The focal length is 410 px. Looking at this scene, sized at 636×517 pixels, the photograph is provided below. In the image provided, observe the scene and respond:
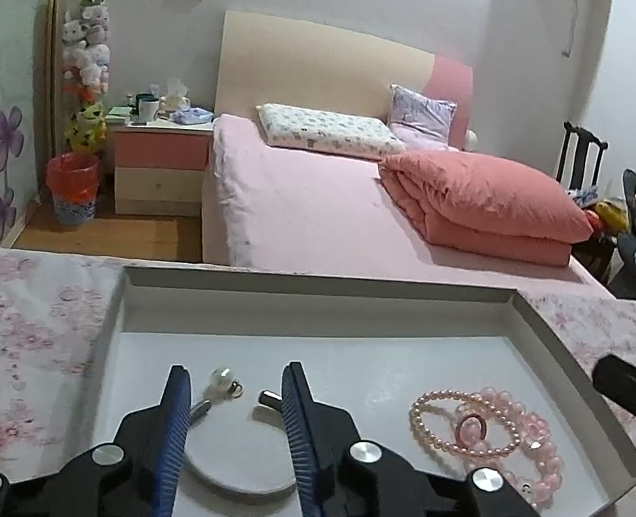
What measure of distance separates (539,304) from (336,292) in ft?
0.87

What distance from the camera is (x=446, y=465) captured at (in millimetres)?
206

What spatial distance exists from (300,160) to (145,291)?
4.650 feet

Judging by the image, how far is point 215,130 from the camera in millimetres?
1776

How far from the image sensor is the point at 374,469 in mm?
72

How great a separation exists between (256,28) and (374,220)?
48.59 inches

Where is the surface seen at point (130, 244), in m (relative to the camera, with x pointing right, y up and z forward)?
(-0.800, 0.065, 1.627)

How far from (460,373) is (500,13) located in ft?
8.82

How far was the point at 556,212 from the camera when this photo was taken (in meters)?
1.23

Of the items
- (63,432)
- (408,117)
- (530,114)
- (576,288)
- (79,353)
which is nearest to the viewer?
(63,432)

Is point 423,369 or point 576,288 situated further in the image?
point 576,288

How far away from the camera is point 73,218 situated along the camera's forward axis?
1.63m

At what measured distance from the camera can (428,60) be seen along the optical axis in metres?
2.09

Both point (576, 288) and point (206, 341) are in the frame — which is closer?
point (206, 341)

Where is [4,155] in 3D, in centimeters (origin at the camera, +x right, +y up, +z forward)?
(-124.7, 44.7, 126.3)

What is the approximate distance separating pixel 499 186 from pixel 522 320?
3.321ft

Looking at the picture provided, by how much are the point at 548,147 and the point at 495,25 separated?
1.02 m

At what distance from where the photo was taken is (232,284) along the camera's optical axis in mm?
264

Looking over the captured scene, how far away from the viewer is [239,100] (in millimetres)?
1943

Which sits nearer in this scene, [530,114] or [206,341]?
[206,341]

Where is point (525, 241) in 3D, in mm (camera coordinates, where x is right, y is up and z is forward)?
(710, 62, 1257)

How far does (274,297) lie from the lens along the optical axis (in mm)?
274

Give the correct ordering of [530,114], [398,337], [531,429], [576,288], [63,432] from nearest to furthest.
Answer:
[63,432], [531,429], [398,337], [576,288], [530,114]
